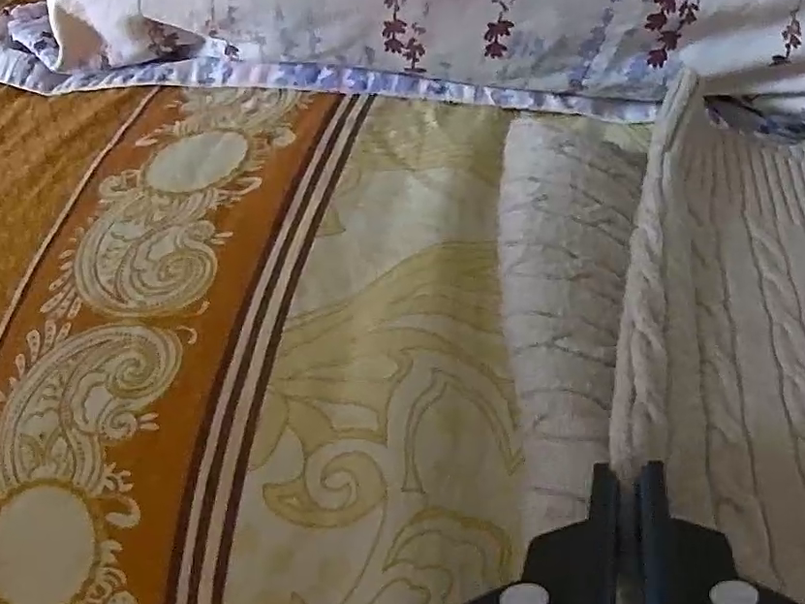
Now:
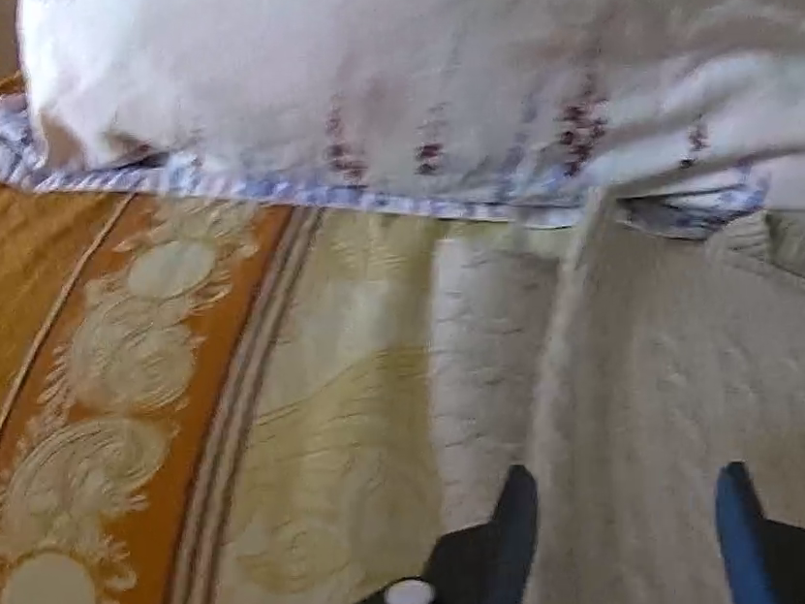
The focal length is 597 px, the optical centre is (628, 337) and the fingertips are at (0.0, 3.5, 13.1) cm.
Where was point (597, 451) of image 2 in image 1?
[697, 354]
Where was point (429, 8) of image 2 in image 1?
out of view
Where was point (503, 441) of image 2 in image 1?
[590, 344]
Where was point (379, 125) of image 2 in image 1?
out of view
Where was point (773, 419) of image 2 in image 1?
out of view
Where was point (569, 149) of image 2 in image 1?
[656, 35]
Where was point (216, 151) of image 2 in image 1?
[254, 33]
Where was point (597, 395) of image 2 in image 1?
[695, 290]
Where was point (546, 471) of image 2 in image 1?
[641, 378]
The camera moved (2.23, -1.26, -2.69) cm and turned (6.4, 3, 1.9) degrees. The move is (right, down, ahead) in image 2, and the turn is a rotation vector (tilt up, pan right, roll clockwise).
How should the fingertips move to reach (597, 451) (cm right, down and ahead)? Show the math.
In image 1: (697, 354)
Lens distortion: small
Without the rotation = (697, 354) rotated by (-6.4, -3, -1.9) degrees = (668, 419)
Shift in x = 668 - 597 = 71 px
Pixels from centre = 668 - 628 = 40 px
Depth = (focal length · move right - pixels from centre · move ahead) / shift = (597 · 2.23 - 40 · (-2.69)) / 71 = (1331.31 - (-107.6)) / 71 = 1438.91 / 71 = 20.3 cm
Right of the camera = (x - centre x) · depth / focal length = (597 - 628) · 20.3 / 597 = -1.1 cm
Down from the camera = (y - centre y) · depth / focal length = (451 - 337) · 20.3 / 597 = 3.9 cm
Offset = (right, down, depth) - fingertips = (-1.1, 3.9, 20.3) - (0.0, 3.5, 13.1) = (-1.1, 0.4, 7.2) cm
Is that point where the fingertips would close? no
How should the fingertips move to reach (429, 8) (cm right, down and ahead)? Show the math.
In image 1: out of view, so can't triangulate
Depth ≈ 19.0 cm
Right of the camera ≈ -7.5 cm
Down from the camera ≈ -12.3 cm
Offset = (right, down, depth) - fingertips = (-7.5, -12.3, 19.0) - (0.0, 3.5, 13.1) = (-7.5, -15.8, 5.9) cm
Is that point where the fingertips would close? no
